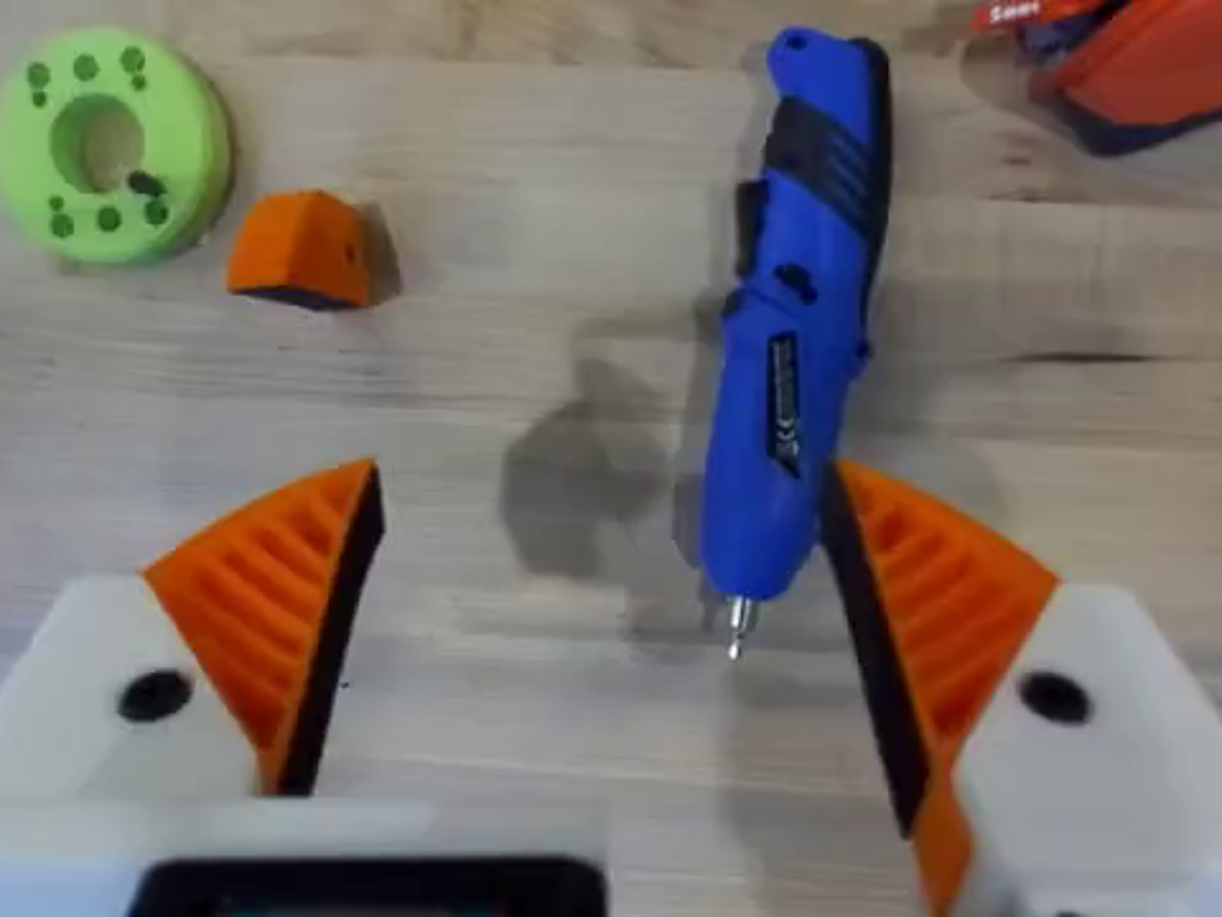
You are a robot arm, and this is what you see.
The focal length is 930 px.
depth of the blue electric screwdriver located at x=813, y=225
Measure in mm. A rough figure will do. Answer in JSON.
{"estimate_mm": 323}

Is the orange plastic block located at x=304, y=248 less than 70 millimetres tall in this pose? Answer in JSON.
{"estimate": false}

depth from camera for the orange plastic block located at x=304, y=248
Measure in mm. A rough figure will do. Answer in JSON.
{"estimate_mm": 302}

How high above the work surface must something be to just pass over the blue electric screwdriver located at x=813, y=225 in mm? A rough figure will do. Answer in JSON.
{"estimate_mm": 44}

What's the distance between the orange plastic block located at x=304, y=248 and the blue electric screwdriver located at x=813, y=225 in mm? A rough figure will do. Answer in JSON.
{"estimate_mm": 172}

